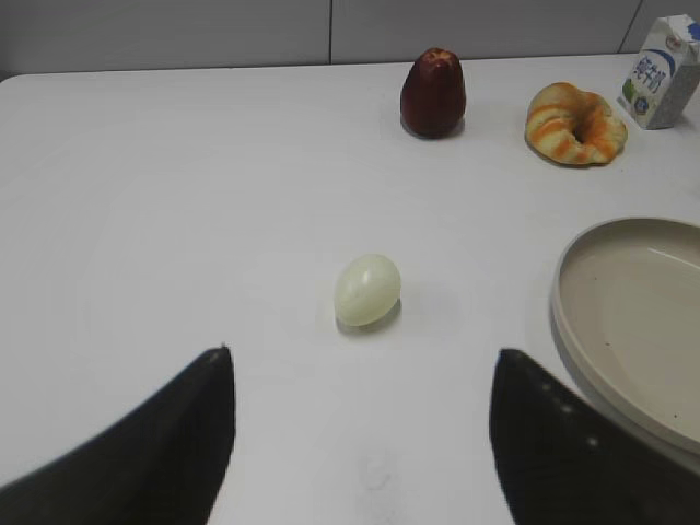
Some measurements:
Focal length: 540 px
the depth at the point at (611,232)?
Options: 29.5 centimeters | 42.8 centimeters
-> 42.8 centimeters
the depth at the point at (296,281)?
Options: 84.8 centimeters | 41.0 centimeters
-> 41.0 centimeters
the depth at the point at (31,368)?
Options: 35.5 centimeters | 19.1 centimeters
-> 35.5 centimeters
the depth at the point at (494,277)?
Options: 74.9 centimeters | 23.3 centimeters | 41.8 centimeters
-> 41.8 centimeters
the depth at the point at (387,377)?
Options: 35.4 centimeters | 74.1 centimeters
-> 35.4 centimeters
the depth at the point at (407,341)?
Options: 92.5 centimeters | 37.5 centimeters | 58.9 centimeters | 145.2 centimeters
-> 37.5 centimeters
